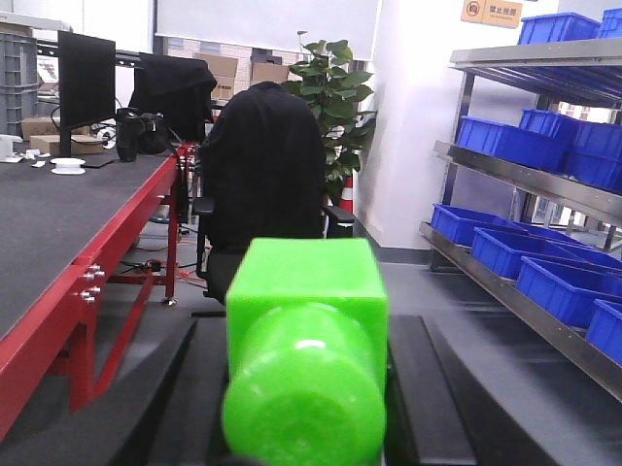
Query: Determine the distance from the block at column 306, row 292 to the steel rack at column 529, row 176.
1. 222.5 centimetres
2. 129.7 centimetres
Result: 1
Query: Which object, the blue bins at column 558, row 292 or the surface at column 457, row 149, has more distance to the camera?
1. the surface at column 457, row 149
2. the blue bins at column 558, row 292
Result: 1
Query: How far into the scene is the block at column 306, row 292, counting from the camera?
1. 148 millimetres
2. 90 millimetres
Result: 2
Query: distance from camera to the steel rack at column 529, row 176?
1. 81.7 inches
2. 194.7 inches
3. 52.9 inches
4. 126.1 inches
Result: 1
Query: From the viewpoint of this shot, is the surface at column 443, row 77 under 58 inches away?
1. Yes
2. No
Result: 2
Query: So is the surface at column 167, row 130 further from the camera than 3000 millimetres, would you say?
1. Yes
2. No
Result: 2
